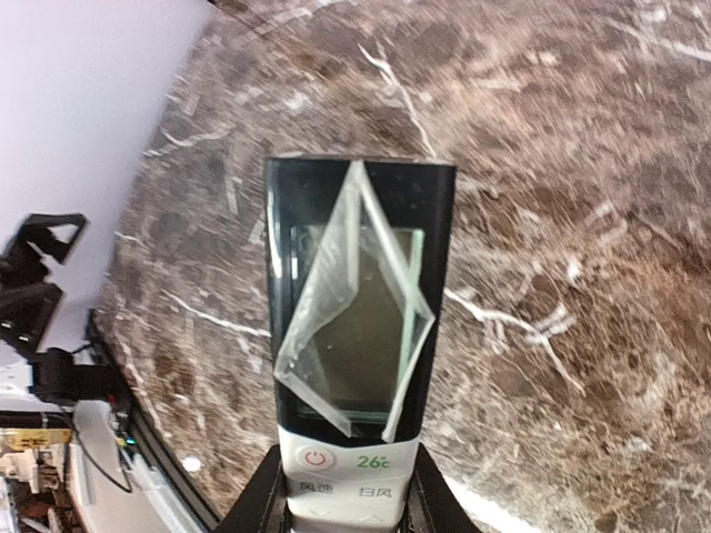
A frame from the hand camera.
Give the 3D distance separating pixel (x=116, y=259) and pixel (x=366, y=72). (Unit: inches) 22.1
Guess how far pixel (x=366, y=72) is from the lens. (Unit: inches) 13.3
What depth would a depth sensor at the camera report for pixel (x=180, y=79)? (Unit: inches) 23.9
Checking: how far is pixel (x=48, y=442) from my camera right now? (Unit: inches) 26.2
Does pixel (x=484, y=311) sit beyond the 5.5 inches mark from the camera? Yes.
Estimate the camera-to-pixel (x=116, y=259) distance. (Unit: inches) 24.6
